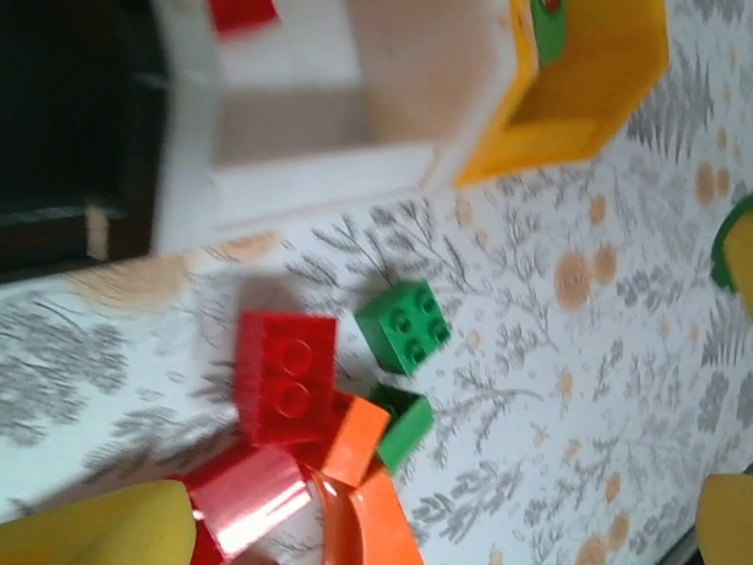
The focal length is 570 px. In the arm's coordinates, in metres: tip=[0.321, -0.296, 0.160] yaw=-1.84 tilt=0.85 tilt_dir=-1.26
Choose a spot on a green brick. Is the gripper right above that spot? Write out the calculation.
Green brick: pixel (405, 325)
Where the gripper would land: (163, 390)
Error right in the picture ≈ 0.095 m
Error up in the picture ≈ 0.018 m
Picture right, in the arm's axes = (cos(yaw), sin(yaw)) = (cos(-1.84), sin(-1.84)) = (-0.266, -0.964)
Picture up, in the arm's axes = (-sin(yaw), cos(yaw)) = (0.964, -0.266)
Move = error right · picture right + error up · picture up = 0.095 · (-0.266, -0.964) + 0.018 · (0.964, -0.266) = (-0.008, -0.096) m
Goal = tip + move = (0.321, -0.296) + (-0.008, -0.096) = (0.313, -0.392) m
Length of the move = √((-0.008)² + (-0.096)²) = 0.096 m
Lined up (within 0.02 m)? 0.096 ≥ 0.02, so no
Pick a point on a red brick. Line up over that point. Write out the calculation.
Red brick: pixel (288, 376)
Where the gripper would land: (163, 390)
Error right in the picture ≈ 0.037 m
Error up in the picture ≈ 0.003 m
Picture right, in the arm's axes = (cos(yaw), sin(yaw)) = (cos(-1.84), sin(-1.84)) = (-0.266, -0.964)
Picture up, in the arm's axes = (-sin(yaw), cos(yaw)) = (0.964, -0.266)
Move = error right · picture right + error up · picture up = 0.037 · (-0.266, -0.964) + 0.003 · (0.964, -0.266) = (-0.007, -0.036) m
Goal = tip + move = (0.321, -0.296) + (-0.007, -0.036) = (0.314, -0.332) m
Length of the move = √((-0.007)² + (-0.036)²) = 0.037 m
Lined up before moving (within 0.02 m)? 0.037 ≥ 0.02, so no
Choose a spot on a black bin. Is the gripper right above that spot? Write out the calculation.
Black bin: pixel (39, 123)
Where the gripper would land: (163, 390)
Error right in the picture ≈ -0.035 m
Error up in the picture ≈ 0.087 m
Picture right, in the arm's axes = (cos(yaw), sin(yaw)) = (cos(-1.84), sin(-1.84)) = (-0.266, -0.964)
Picture up, in the arm's axes = (-sin(yaw), cos(yaw)) = (0.964, -0.266)
Move = error right · picture right + error up · picture up = -0.035 · (-0.266, -0.964) + 0.087 · (0.964, -0.266) = (0.093, 0.011) m
Goal = tip + move = (0.321, -0.296) + (0.093, 0.011) = (0.414, -0.285) m
Length of the move = √(0.093² + 0.011²) = 0.094 m
Lined up (within 0.02 m)? 0.094 ≥ 0.02, so no
